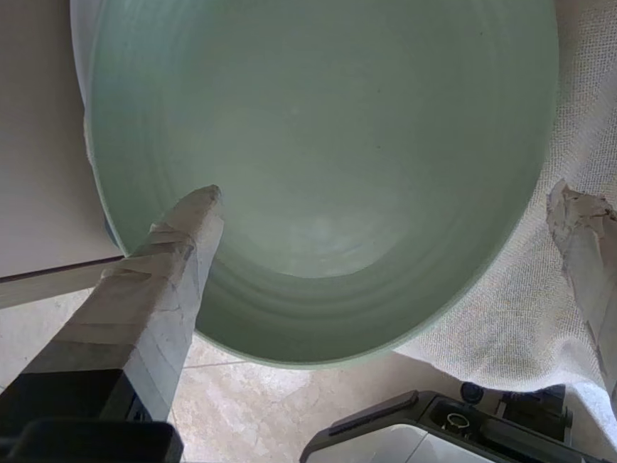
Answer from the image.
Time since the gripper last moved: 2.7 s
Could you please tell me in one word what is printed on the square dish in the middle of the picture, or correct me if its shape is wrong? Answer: Round
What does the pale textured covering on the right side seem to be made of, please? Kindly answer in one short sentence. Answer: It seems to be made of woven fabric.
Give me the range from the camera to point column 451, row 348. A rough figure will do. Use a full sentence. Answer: The distance from the camera to point column 451, row 348 is 18 centimeters.
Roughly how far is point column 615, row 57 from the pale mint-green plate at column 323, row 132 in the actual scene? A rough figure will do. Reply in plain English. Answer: Straight-line distance, point column 615, row 57 to the pale mint-green plate at column 323, row 132: 10 centimeters.
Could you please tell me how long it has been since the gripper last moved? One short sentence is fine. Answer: It has been 2.7 seconds since the gripper last moved.
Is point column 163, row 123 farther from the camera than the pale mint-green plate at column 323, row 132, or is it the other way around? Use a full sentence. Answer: Ranking point column 163, row 123 and the pale mint-green plate at column 323, row 132 by depth, the farther comes out as point column 163, row 123.
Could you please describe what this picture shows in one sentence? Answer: A gripper with two tape-wrapped fingers is positioned over a large, round green dish resting partly on a pale woven cloth, with a tiled floor below.
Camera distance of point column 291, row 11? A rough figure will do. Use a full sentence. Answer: The image puts point column 291, row 11 at a depth of 18 centimeters.
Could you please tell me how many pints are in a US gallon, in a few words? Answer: Eight US pints
